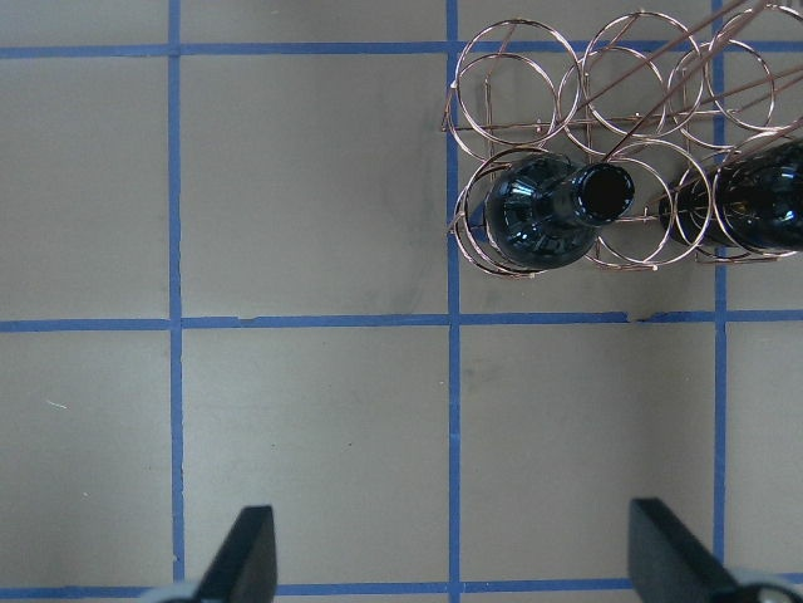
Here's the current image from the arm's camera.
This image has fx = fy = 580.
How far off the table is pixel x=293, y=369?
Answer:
about 0.0 inches
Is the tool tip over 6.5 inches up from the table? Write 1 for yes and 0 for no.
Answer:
1
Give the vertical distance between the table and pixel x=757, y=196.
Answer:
about 5.8 inches
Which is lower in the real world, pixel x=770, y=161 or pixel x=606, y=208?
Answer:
pixel x=770, y=161
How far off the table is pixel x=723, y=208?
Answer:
about 4.6 inches
